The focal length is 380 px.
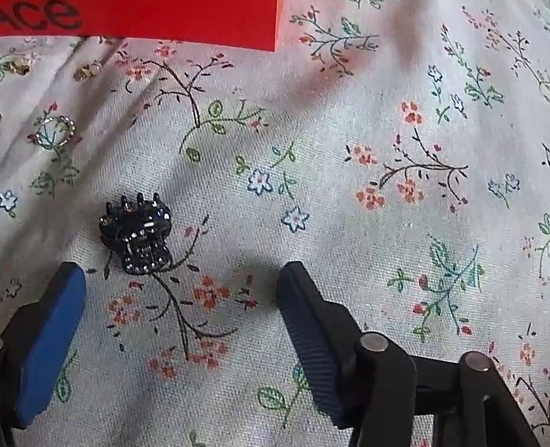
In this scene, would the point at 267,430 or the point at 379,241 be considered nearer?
the point at 267,430

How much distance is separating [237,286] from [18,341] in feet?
0.230

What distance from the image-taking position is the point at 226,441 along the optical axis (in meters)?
0.101

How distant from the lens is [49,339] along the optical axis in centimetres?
7.7

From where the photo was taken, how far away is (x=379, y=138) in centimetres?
15.0

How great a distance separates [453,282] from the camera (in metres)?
0.135

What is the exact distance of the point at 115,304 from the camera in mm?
112

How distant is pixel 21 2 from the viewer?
13.6 cm

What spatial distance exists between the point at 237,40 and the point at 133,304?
0.404 feet

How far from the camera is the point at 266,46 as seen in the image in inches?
6.33

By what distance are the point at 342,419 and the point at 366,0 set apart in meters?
0.204

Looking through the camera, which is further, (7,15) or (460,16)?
(460,16)

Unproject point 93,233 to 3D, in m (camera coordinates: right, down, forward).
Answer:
(-0.062, 0.005, 0.118)

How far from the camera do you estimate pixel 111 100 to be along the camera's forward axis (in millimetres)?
142

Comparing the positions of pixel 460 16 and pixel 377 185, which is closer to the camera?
pixel 377 185

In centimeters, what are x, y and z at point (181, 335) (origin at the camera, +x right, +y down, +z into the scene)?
(-2.8, 3.6, 11.2)

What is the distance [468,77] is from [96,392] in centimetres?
21.6

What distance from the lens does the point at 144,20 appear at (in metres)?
0.150

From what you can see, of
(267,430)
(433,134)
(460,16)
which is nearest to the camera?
(267,430)

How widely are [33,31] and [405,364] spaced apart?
22.8cm

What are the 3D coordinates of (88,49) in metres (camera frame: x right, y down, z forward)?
(-0.093, -0.089, 0.160)

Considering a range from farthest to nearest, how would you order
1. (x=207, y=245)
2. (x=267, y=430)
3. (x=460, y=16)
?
1. (x=460, y=16)
2. (x=207, y=245)
3. (x=267, y=430)

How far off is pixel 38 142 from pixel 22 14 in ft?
0.268
